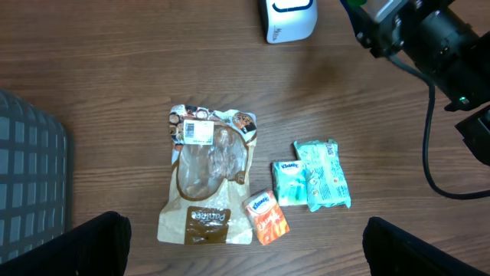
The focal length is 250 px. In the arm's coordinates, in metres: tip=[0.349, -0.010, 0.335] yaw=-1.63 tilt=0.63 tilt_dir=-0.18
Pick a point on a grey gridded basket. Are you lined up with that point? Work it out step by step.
Grey gridded basket: at (31, 176)
Going straight down, the gripper lands at: (227, 191)
Error right in the image ≈ -0.240 m
Error up in the image ≈ 0.018 m
Image right, in the arm's axes = (cos(yaw), sin(yaw)) = (cos(-1.63), sin(-1.63)) = (-0.059, -0.998)
Image up, in the arm's axes = (-sin(yaw), cos(yaw)) = (0.998, -0.059)
Move = error right × image right + error up × image up = -0.240 × (-0.059, -0.998) + 0.018 × (0.998, -0.059) = (0.032, 0.238) m
New position = tip + move = (0.349, -0.010) + (0.032, 0.238) = (0.381, 0.228) m
Distance to move = √(0.032² + 0.238²) = 0.240 m
Lined up (within 0.02 m)? 0.240 ≥ 0.02, so no
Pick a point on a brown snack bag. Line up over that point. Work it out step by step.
Brown snack bag: at (207, 184)
Going straight down, the gripper lands at: (227, 191)
Error right in the image ≈ -0.033 m
Error up in the image ≈ 0.010 m
Image right, in the arm's axes = (cos(yaw), sin(yaw)) = (cos(-1.63), sin(-1.63)) = (-0.059, -0.998)
Image up, in the arm's axes = (-sin(yaw), cos(yaw)) = (0.998, -0.059)
Move = error right × image right + error up × image up = -0.033 × (-0.059, -0.998) + 0.010 × (0.998, -0.059) = (0.012, 0.032) m
New position = tip + move = (0.349, -0.010) + (0.012, 0.032) = (0.361, 0.022) m
Distance to move = √(0.012² + 0.032²) = 0.034 m
Lined up before the move (within 0.02 m)? 0.034 ≥ 0.02, so no
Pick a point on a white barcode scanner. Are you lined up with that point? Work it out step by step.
White barcode scanner: at (289, 18)
Going straight down, the gripper lands at: (227, 191)
Error right in the image ≈ 0.098 m
Error up in the image ≈ 0.289 m
Image right, in the arm's axes = (cos(yaw), sin(yaw)) = (cos(-1.63), sin(-1.63)) = (-0.059, -0.998)
Image up, in the arm's axes = (-sin(yaw), cos(yaw)) = (0.998, -0.059)
Move = error right × image right + error up × image up = 0.098 × (-0.059, -0.998) + 0.289 × (0.998, -0.059) = (0.283, -0.115) m
New position = tip + move = (0.349, -0.010) + (0.283, -0.115) = (0.632, -0.125) m
Distance to move = √(0.283² + (-0.115)²) = 0.305 m
Lined up (within 0.02 m)? 0.305 ≥ 0.02, so no
